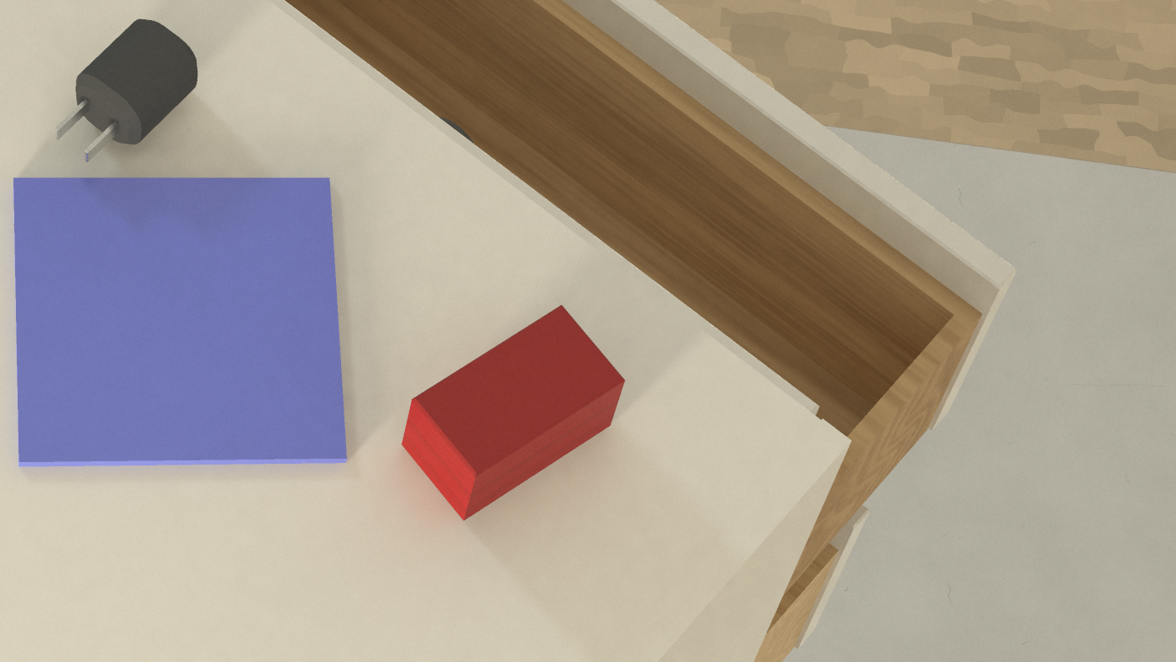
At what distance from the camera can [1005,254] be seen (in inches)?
80.07

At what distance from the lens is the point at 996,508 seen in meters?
1.964

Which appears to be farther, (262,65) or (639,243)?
(639,243)

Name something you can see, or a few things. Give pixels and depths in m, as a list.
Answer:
- tile (176, 322): 1.310 m
- plug (133, 85): 1.322 m

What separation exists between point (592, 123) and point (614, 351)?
0.320 m

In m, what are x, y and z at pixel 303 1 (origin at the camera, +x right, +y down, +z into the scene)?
(-0.120, -0.139, 1.702)

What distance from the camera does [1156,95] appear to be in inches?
117.25

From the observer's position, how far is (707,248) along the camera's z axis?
5.402ft

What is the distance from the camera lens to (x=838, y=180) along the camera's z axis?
5.129ft

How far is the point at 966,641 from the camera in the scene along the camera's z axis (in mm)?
1928

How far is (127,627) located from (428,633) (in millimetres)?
95

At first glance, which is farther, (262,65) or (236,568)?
(262,65)

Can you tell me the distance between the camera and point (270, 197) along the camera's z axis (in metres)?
1.337

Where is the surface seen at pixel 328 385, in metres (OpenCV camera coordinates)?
(-0.084, 0.018, 1.306)

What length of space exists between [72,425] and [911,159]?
0.843 metres

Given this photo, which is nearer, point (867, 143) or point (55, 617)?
point (55, 617)

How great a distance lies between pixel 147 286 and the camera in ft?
4.312

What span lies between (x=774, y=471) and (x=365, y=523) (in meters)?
0.136
